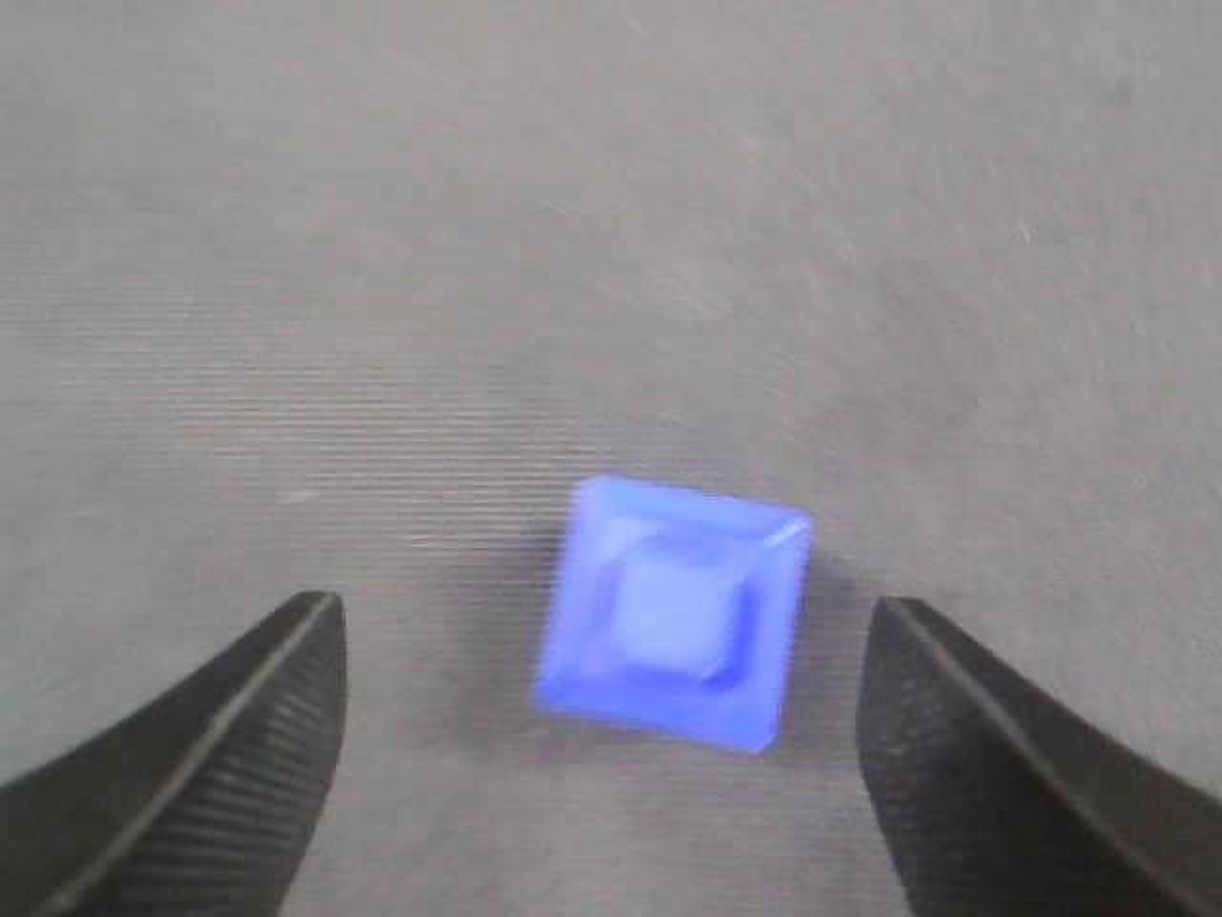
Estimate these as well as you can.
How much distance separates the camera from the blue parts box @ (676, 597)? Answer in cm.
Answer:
17.5 centimeters.
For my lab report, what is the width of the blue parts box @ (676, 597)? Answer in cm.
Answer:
4.9 centimeters.
